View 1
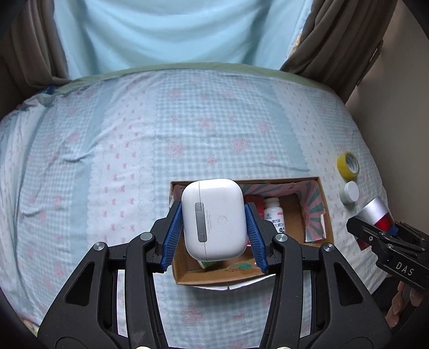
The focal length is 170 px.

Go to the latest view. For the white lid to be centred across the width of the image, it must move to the left.
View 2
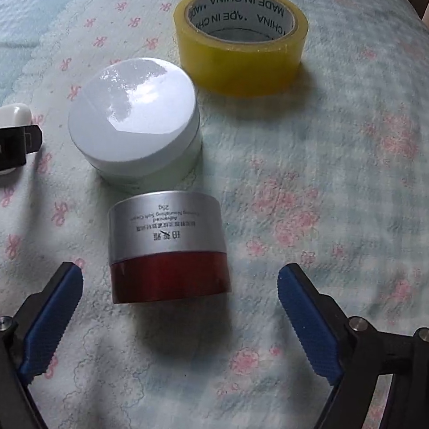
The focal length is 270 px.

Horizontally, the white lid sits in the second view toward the left.
